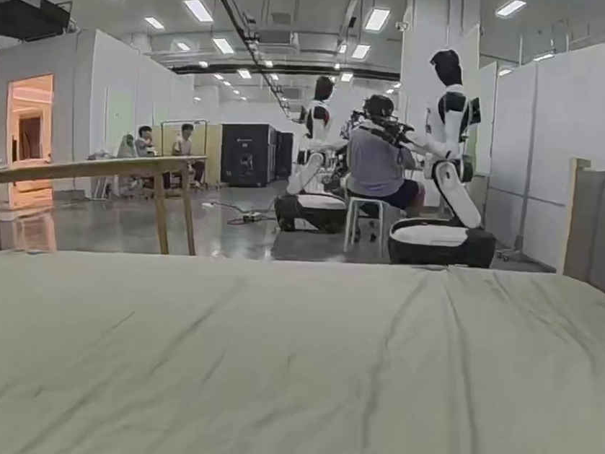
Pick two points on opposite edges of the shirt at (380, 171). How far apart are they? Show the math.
True span ≈ 45.8 cm
Opposite edges: (348, 155), (401, 182)
Apparent span = √((401 − 348)² + (182 − 155)²) = 59 px
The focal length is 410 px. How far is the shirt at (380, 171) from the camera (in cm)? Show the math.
Depth = focal length × true span / apparent span = 410 × 45.8 / 59 = 318.3 cm
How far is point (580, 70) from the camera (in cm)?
242.4
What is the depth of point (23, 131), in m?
5.458
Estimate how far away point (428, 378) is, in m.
0.554
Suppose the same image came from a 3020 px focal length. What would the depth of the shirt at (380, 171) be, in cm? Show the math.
Depth = focal length × true span / apparent span = 3020 × 45.8 / 59 = 2344.3 cm
